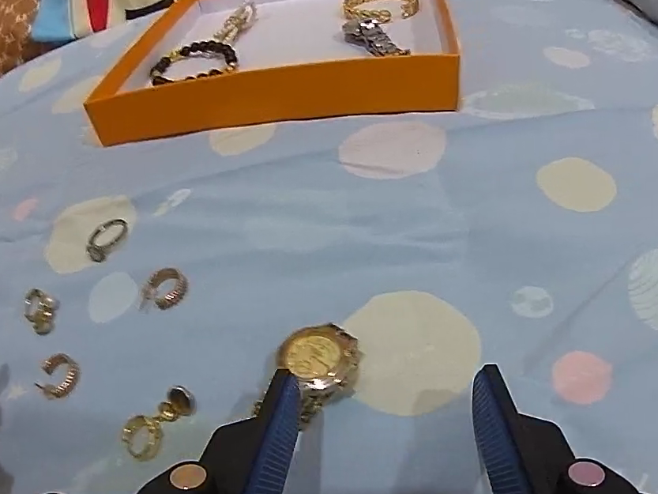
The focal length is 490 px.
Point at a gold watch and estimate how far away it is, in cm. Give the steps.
Location: (319, 356)
Edge pixels: (306, 327), (333, 396)
Apparent size = sqrt((333 - 306)**2 + (396 - 327)**2) = 74 px
Physical size ~ 2.3 cm
Distance = focal length * physical size / apparent size = 490 * 2.3 / 74 = 15.2 cm
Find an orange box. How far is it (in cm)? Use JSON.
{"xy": [276, 99], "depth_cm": 23.5}
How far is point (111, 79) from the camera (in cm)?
25.5
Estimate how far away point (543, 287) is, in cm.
16.7
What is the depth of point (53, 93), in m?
0.322
